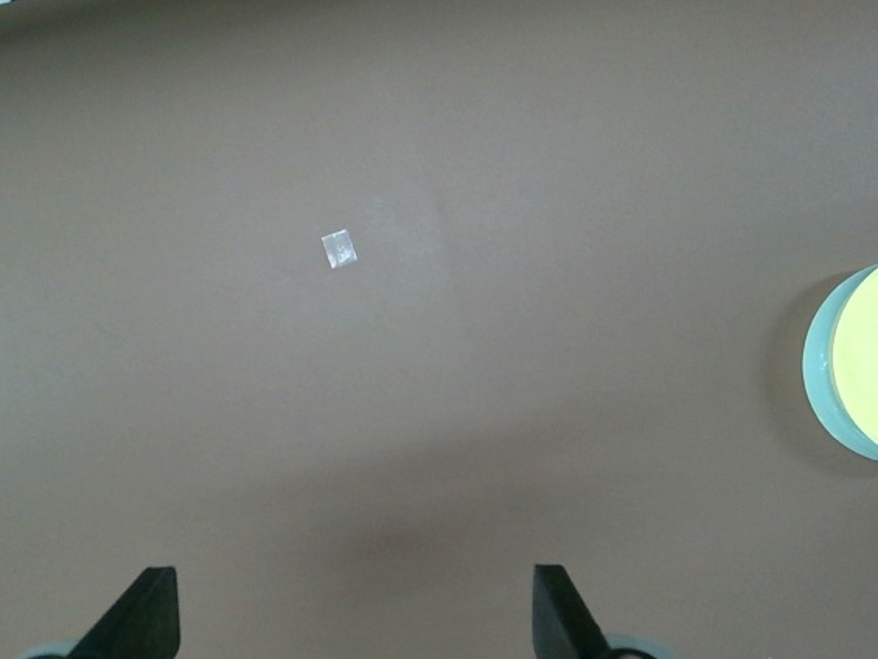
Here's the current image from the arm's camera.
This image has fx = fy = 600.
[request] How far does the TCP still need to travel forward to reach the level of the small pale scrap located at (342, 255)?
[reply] The small pale scrap located at (342, 255) is 38.3 cm ahead.
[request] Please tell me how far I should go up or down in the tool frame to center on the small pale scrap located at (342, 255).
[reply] The up/down offset of the small pale scrap located at (342, 255) from the tool axis, in the tool frame, is 11.4 cm up.
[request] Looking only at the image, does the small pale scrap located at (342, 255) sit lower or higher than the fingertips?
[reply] The small pale scrap located at (342, 255) is higher in the image.
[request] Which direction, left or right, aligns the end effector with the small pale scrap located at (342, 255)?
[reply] Pretty sure it's left.
